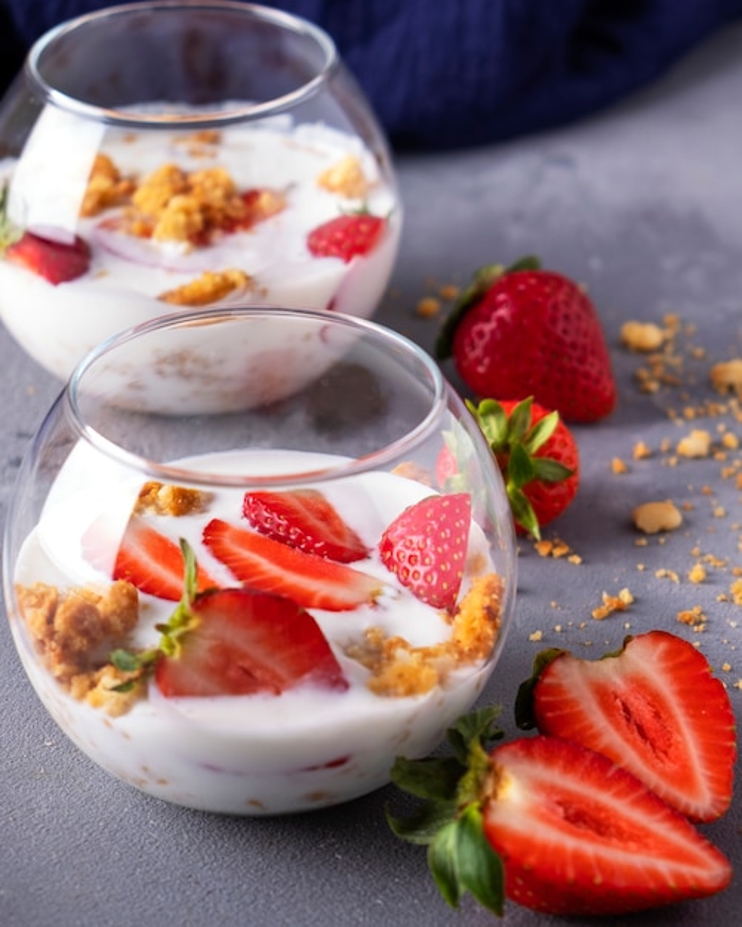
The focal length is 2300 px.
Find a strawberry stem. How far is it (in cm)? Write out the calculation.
Location: (455, 812)
Endpoints: (449, 729), (456, 907)
Size in pixels = √((456 − 449)² + (907 − 729)²) = 178 px
Actual size ≈ 2.9 cm
Depth = focal length × actual size ÷ size in pixels = 2300 × 2.9 ÷ 178 = 37.5 cm
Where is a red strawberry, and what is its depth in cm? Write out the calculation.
Location: (550, 828)
Endpoints: (396, 781), (730, 878)
Size in pixels = √((730 − 396)² + (878 − 781)²) = 348 px
Actual size ≈ 5.7 cm
Depth = focal length × actual size ÷ size in pixels = 2300 × 5.7 ÷ 348 = 37.7 cm
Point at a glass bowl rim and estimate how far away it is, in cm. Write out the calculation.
Location: (253, 480)
Endpoints: (55, 403), (446, 397)
Size in pixels = √((446 − 55)² + (403 − 397)²) = 391 px
Actual size ≈ 6.8 cm
Depth = focal length × actual size ÷ size in pixels = 2300 × 6.8 ÷ 391 = 40.0 cm
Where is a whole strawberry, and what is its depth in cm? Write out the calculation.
Location: (530, 341)
Endpoints: (461, 296), (615, 394)
Size in pixels = √((615 − 461)² + (394 − 296)²) = 183 px
Actual size ≈ 4.2 cm
Depth = focal length × actual size ÷ size in pixels = 2300 × 4.2 ÷ 183 = 52.8 cm
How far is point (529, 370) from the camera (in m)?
0.530
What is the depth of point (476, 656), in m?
0.396
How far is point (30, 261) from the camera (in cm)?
51.6
